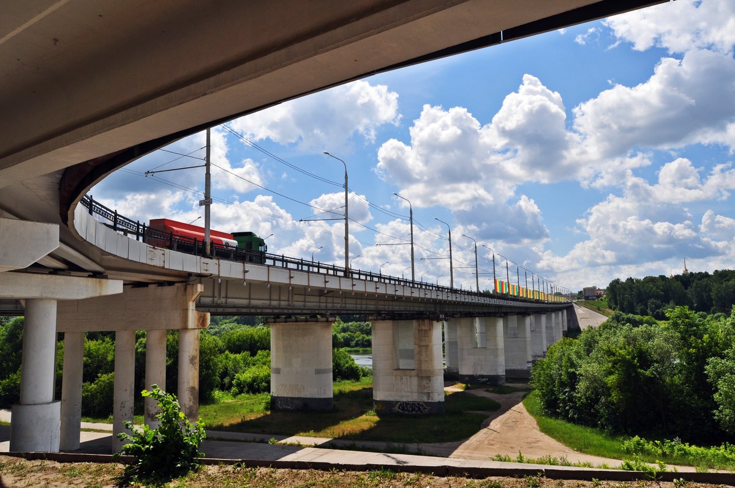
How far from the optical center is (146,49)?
7504 mm

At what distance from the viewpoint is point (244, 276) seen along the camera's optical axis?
27.2 m

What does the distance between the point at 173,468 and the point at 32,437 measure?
8185mm

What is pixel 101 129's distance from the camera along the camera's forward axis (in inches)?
311

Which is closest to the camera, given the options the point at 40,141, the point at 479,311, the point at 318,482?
the point at 40,141

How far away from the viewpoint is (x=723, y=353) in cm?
3328

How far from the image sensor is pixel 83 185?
39.1 feet

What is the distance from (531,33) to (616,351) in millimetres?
35951

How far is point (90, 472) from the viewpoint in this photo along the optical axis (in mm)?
12523

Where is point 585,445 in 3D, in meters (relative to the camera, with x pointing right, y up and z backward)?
(13.76, -12.71, -33.16)

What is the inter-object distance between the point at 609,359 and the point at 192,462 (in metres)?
33.4

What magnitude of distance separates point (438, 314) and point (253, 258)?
83.4 feet

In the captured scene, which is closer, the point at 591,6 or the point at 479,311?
the point at 591,6

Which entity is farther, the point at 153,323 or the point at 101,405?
the point at 101,405

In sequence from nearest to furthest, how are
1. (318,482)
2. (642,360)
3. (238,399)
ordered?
(318,482), (642,360), (238,399)

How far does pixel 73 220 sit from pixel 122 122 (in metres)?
7.87

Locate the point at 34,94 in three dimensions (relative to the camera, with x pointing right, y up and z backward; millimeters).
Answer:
(-5539, 2492, -8758)

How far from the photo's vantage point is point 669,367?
35.7 m

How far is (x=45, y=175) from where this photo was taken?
12516 mm

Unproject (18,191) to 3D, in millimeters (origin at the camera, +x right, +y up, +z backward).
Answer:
(-8937, 1355, -13461)

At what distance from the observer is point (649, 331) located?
41344 millimetres

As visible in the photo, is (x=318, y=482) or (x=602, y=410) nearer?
(x=318, y=482)

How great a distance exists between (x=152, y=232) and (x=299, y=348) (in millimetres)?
25218
